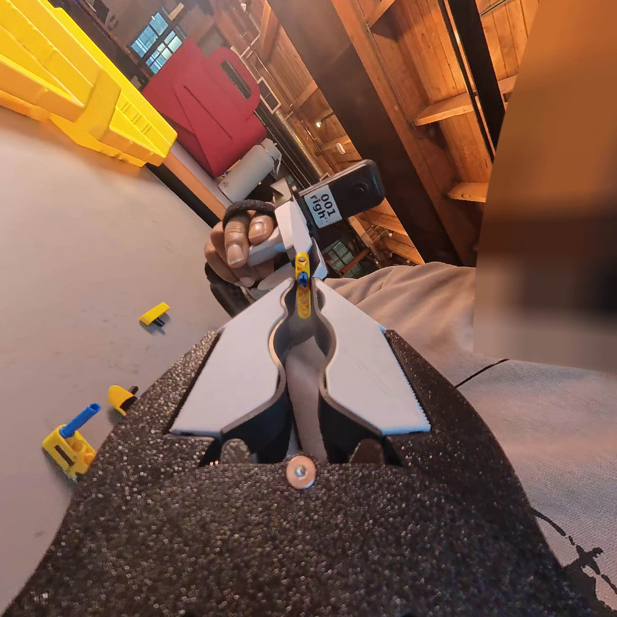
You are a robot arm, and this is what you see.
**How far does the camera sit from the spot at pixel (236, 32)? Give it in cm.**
About 488.6 centimeters.

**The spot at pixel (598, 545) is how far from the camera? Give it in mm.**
About 146 millimeters.

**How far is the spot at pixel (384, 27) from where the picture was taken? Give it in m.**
About 3.123 meters.

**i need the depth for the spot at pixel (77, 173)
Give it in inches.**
About 12.0 inches.

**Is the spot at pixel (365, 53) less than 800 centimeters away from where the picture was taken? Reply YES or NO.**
YES.

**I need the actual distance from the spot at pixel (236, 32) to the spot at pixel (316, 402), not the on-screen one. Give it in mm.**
About 7159 millimeters.

